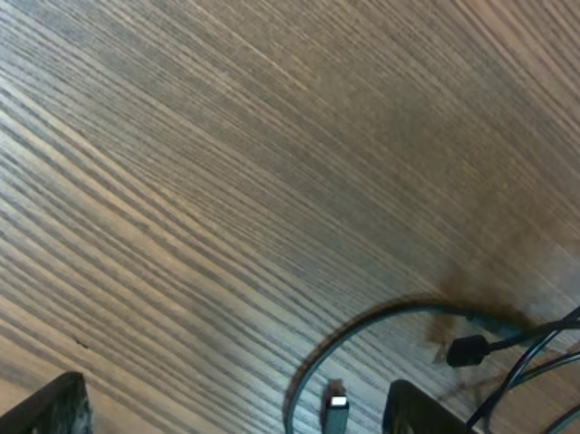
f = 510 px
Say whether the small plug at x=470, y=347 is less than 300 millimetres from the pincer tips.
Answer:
Yes.
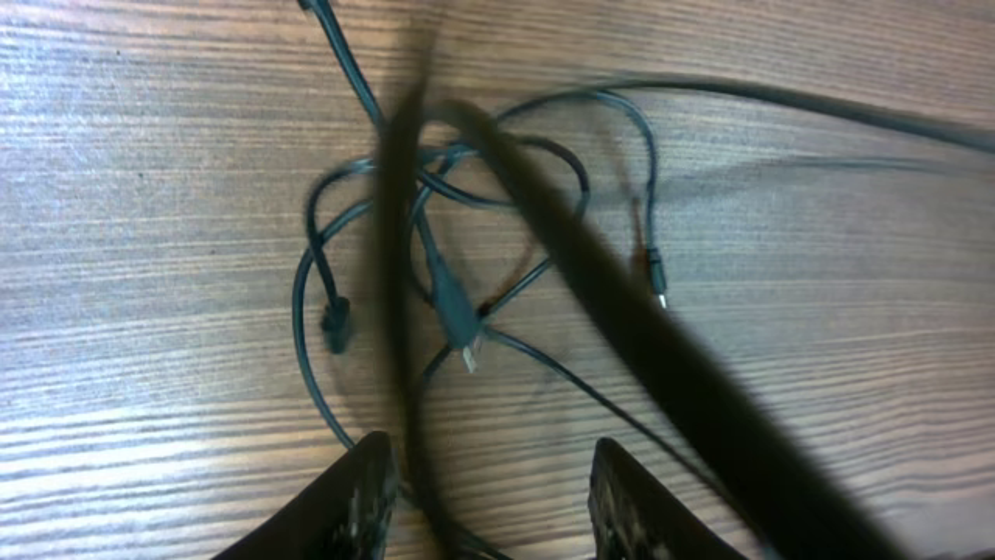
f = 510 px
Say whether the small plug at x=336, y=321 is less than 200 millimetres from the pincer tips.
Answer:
Yes.
